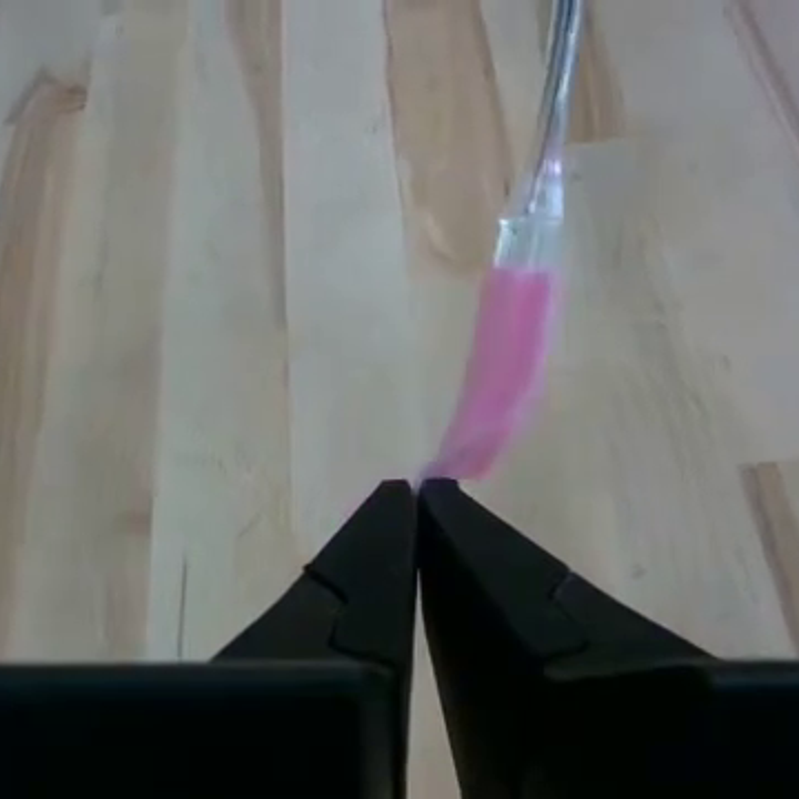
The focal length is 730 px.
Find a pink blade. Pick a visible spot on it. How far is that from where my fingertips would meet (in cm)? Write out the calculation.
Where the fingertips would meet: pixel (433, 520), depth ≈ 10.9 cm
Pink blade: pixel (511, 322), depth ≈ 23.9 cm
Ahead = object depth − fingertip depth = 23.9 − 10.9 = 13.0 cm
Right of the fingertips ≈ 3.8 cm
Down from the fingertips ≈ -4.3 cm
Distance = √(ahead² + right² + down²) = √(13.0² + 3.8² + (-4.3)²) = 14.2 cm
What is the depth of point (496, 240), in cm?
25.4
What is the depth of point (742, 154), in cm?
25.2
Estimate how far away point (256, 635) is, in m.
0.063
